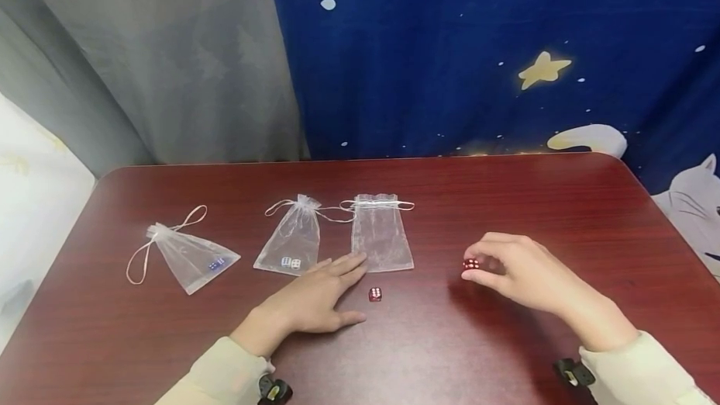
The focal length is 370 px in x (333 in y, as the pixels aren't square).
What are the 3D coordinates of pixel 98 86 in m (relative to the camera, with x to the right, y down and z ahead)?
(-0.448, -0.219, 0.595)

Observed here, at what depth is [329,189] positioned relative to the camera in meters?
0.66

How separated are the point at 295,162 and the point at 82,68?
1.295ft

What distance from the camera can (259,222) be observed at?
0.61m

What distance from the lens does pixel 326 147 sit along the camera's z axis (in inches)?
26.50

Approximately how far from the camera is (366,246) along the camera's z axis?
0.58 metres

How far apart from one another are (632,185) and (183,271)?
77.3cm

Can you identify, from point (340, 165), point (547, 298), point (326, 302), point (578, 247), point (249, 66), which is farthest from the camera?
point (340, 165)

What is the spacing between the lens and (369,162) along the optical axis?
2.322ft

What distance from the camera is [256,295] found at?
53.6 cm

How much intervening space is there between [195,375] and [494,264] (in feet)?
1.22

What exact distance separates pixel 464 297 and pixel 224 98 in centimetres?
49.3

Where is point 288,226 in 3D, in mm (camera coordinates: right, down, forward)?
(-108, 40, 556)

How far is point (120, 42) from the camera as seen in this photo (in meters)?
0.49

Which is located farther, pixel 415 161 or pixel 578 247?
pixel 415 161

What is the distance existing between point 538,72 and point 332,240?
1.406 ft

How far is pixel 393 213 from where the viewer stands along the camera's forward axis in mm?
611

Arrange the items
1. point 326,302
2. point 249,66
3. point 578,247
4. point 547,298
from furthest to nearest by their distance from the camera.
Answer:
1. point 578,247
2. point 249,66
3. point 326,302
4. point 547,298

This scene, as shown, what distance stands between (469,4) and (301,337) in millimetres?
525

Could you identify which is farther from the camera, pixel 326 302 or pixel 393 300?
pixel 393 300

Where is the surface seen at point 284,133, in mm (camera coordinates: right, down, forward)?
(-133, -135, 633)

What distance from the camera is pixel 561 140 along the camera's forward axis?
69.4 cm

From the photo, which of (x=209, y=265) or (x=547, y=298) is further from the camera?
(x=209, y=265)
